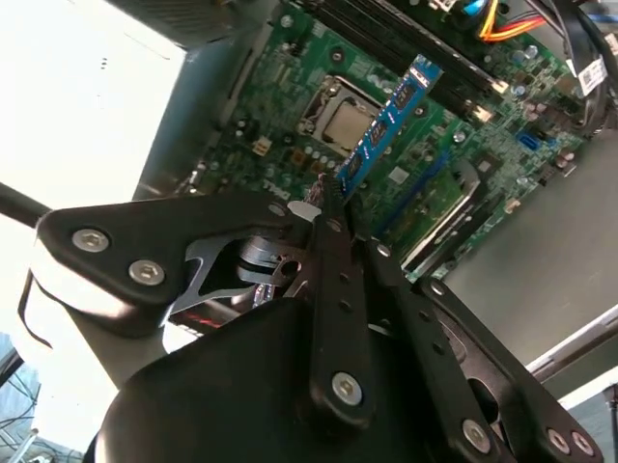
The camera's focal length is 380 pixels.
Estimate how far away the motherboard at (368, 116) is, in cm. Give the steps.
Actual size ≈ 25.5 cm
Edges: (246, 68), (539, 184)
Size in the image = √((539 − 246)² + (184 − 68)²) = 315 px
Distance from the camera = focal length × actual size ÷ size in the image = 380 × 25.5 ÷ 315 = 30.8 cm
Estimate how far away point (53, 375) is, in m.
0.081
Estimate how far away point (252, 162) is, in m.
0.334
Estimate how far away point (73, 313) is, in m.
0.072
